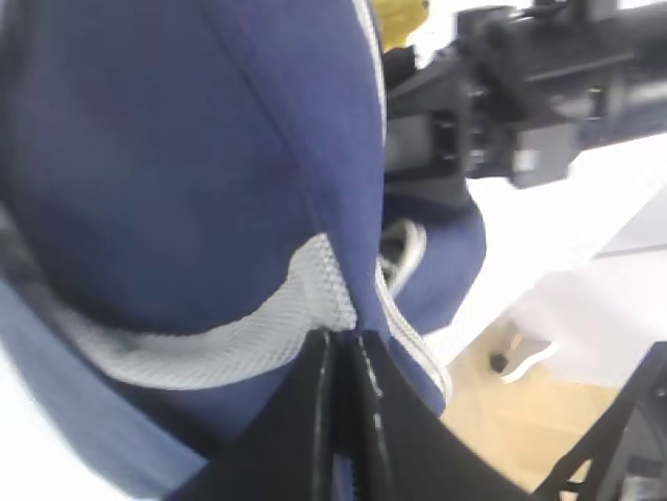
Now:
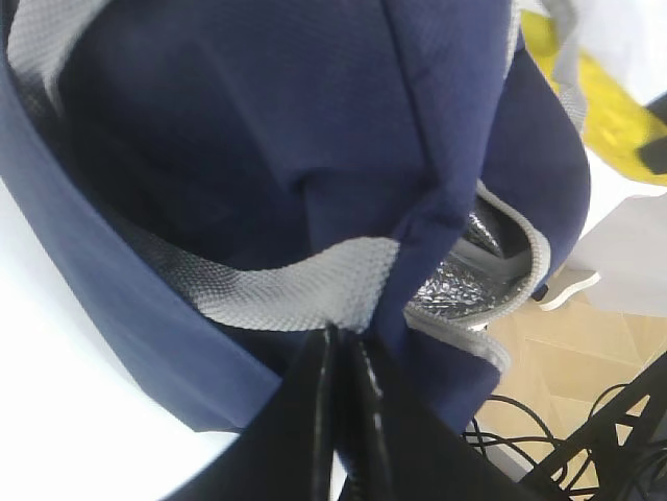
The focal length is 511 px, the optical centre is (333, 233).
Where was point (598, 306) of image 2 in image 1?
[557, 377]
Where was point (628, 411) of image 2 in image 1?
[573, 475]
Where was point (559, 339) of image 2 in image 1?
[522, 412]
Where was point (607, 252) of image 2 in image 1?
[559, 322]
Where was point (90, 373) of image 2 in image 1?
[36, 434]
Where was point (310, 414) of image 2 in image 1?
on the gripper
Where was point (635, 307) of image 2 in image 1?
[591, 377]
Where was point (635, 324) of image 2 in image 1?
[595, 395]
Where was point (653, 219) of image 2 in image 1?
[597, 290]
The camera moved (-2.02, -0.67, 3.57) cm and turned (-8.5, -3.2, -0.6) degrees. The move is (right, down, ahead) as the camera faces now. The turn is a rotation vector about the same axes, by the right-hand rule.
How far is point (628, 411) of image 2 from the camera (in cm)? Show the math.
In image 1: (573, 475)
Lens distortion: small
With the camera's turn undone = (573, 475) rotated by (8.5, 3.2, 0.6) degrees = (592, 395)
Shift in x = 592 − 628 = -36 px
Pixels from centre = 592 − 333 = 259 px
Depth = (focal length × move right − pixels from centre × move ahead) ÷ shift = (511 × (-2.02) − 259 × 3.57) ÷ (-36) = (-1032.22 − 924.63) ÷ (-36) = -1956.85 ÷ (-36) = 54.4 cm
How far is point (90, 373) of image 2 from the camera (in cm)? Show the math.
In image 1: (36, 434)
Lens distortion: small
With the camera's turn undone = (36, 434) rotated by (8.5, 3.2, 0.6) degrees = (83, 344)
Shift in y = 344 − 373 = -29 px
Pixels from centre = 344 − 233 = 111 px
Depth = (focal length × move down − pixels from centre × move ahead) ÷ shift = (511 × (-0.67) − 111 × 3.57) ÷ (-29) = (-342.37 − 396.27) ÷ (-29) = -738.64 ÷ (-29) = 25.5 cm
